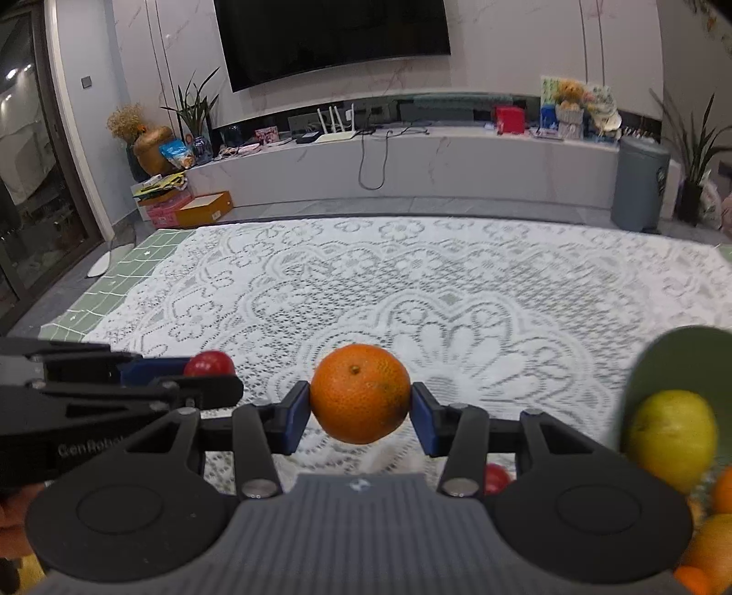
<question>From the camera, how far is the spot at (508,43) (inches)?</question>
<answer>The depth is 46.5 inches.</answer>
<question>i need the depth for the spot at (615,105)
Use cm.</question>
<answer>I'd say 114.0 centimeters.</answer>
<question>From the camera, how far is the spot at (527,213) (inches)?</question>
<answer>About 53.9 inches.</answer>
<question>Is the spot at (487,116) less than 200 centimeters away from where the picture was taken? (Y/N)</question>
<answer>Y</answer>
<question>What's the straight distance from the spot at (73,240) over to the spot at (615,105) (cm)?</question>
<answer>roughly 365.6 centimeters</answer>
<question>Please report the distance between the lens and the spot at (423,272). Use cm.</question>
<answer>That's 36.1 centimeters.</answer>
